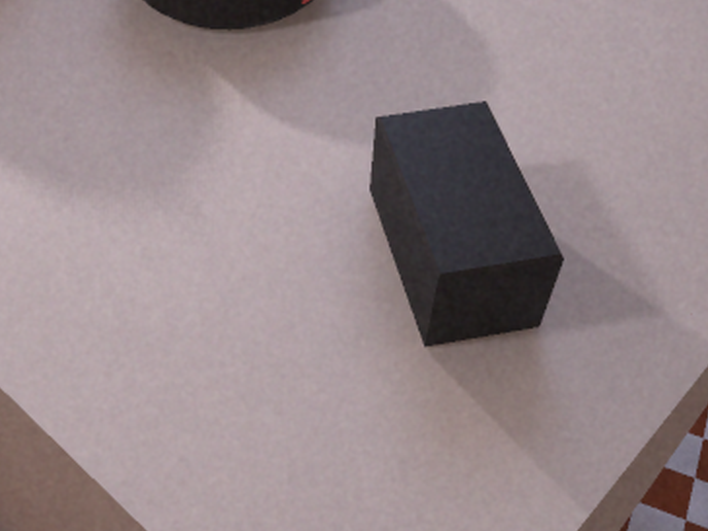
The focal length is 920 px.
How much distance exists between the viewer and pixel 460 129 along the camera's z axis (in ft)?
0.934

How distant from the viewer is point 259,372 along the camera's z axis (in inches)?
10.49

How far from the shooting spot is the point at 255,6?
35.7 cm

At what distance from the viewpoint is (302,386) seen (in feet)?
0.867

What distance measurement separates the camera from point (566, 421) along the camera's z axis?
0.261 m

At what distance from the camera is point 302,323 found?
0.912 ft

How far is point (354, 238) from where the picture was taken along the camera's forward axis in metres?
0.301

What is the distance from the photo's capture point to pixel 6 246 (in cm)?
29.2
